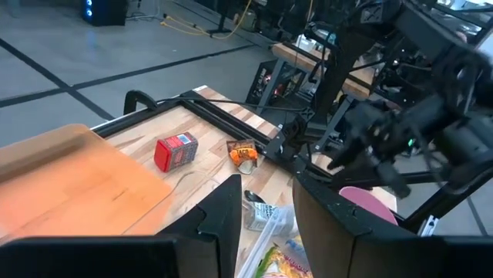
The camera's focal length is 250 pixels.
The breadth of the red box at 175,150 is about 9.9 cm.
Measured from the camera, the orange lid at 70,185 is 45.2 cm away.
The 3D distance between the red box at 175,150 and the orange lid at 70,185 comes to 19.7 cm.
Judging by eye, the red box at 175,150 is 53.0 cm from the camera.
